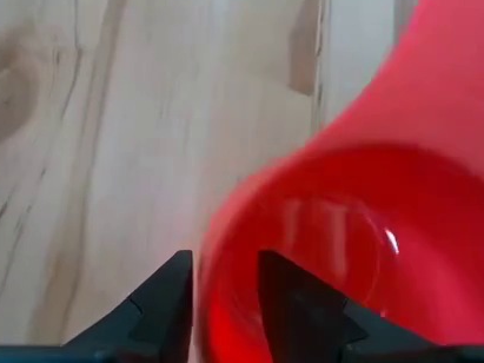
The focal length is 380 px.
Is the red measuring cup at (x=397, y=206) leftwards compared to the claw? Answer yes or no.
No.

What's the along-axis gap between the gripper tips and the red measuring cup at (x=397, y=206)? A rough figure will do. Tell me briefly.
3 cm forward.

